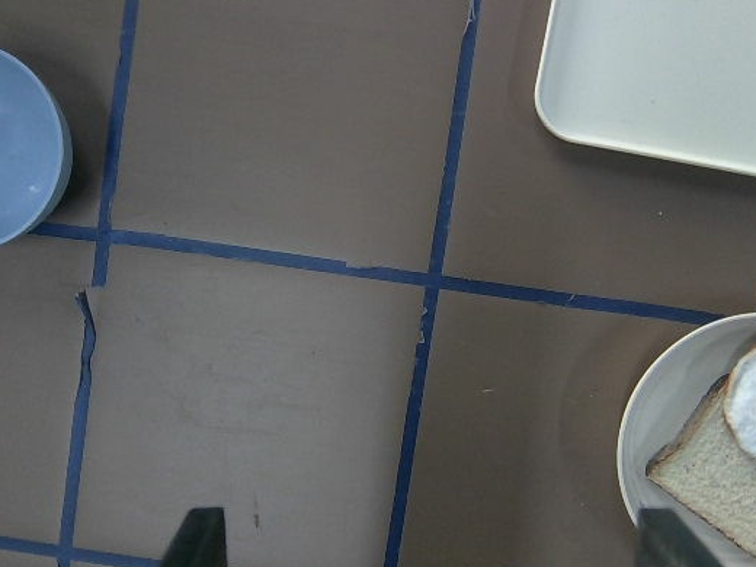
From the gripper's fingertips, what is the position of the bread, in centimetres? Axes: x right, y down, z forward.
(25.4, 9.5, 31.7)

